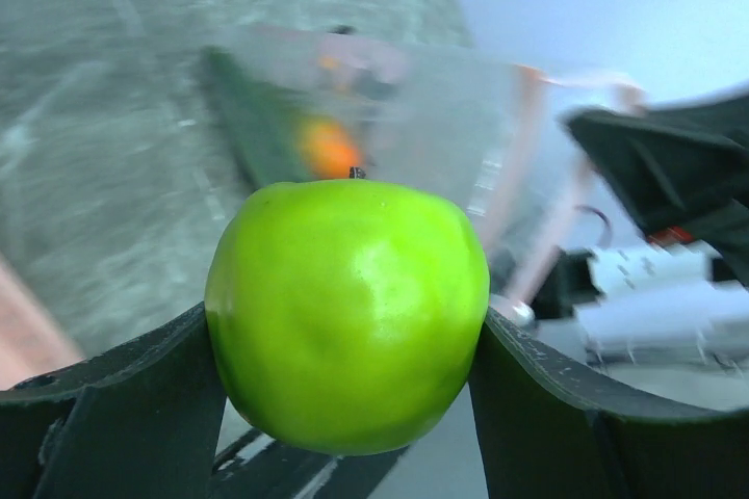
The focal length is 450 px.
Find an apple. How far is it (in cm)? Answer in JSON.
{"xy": [346, 313], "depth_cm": 9.6}
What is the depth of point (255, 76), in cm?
42.4
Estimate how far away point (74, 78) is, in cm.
32.5
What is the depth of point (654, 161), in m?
0.244
